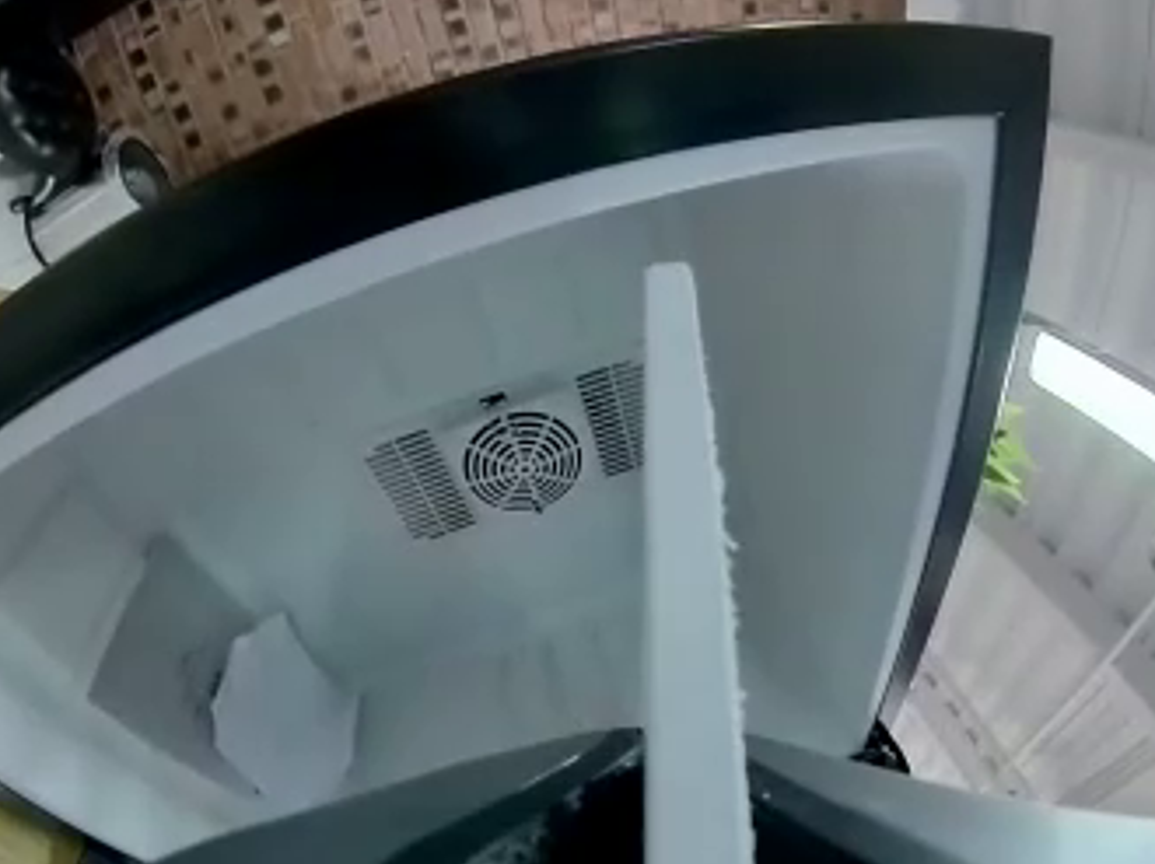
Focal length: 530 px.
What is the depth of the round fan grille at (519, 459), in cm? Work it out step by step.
Real size: about 7.5 cm
Opposite edges: (463, 459), (582, 459)
Size in pixels = 582 - 463 = 119 px
Distance from the camera = focal length * real size / size in pixels = 530 * 7.5 / 119 = 33.4 cm
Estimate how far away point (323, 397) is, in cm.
26.3
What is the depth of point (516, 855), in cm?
6.7
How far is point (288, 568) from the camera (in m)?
0.326
